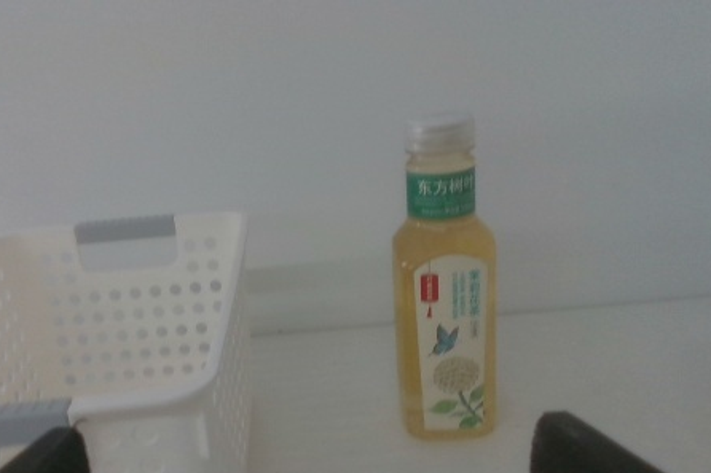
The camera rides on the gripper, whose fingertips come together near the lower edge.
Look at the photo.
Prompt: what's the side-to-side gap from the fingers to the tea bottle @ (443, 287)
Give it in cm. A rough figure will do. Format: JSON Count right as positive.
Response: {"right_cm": 8}

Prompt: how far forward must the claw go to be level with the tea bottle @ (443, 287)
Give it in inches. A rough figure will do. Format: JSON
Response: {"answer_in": 11}

